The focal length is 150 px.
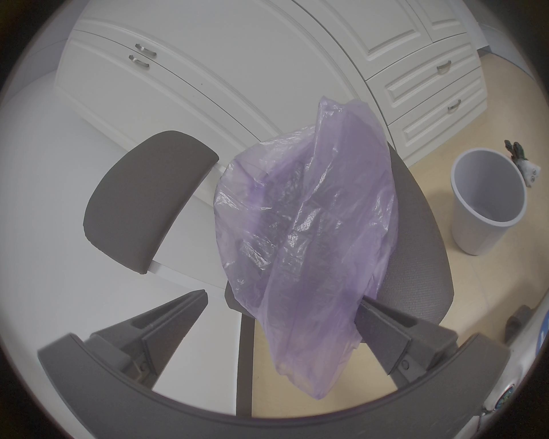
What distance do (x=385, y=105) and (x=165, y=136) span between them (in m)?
0.707

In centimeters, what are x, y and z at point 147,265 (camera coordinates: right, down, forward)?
(-24.7, 8.9, 22.7)

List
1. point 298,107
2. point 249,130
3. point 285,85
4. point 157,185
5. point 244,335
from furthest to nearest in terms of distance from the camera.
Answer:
point 244,335 → point 249,130 → point 298,107 → point 285,85 → point 157,185

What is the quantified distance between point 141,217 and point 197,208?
0.626m

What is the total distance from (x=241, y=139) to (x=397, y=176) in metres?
0.480

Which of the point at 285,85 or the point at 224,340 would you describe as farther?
the point at 224,340

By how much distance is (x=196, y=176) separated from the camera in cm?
35.5

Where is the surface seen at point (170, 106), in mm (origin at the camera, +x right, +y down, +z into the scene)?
(-352, -388, 359)

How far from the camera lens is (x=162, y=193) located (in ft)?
0.918

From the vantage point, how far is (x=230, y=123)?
42.9 cm

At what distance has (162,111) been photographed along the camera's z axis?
0.366 m

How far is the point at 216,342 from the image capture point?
55.4cm

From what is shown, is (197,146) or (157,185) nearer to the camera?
(157,185)

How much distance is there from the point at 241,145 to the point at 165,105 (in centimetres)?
31.7

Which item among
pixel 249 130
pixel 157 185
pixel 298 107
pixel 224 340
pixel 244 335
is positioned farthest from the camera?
pixel 244 335

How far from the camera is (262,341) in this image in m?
0.652

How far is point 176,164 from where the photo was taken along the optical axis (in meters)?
0.323

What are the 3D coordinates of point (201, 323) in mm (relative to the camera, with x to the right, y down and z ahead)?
(-338, 481, 557)

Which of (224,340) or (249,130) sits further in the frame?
(224,340)

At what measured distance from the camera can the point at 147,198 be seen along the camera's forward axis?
0.839 ft

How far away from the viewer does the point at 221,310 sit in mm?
663

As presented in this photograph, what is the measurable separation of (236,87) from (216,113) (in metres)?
0.104

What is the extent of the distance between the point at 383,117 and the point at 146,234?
0.762 metres
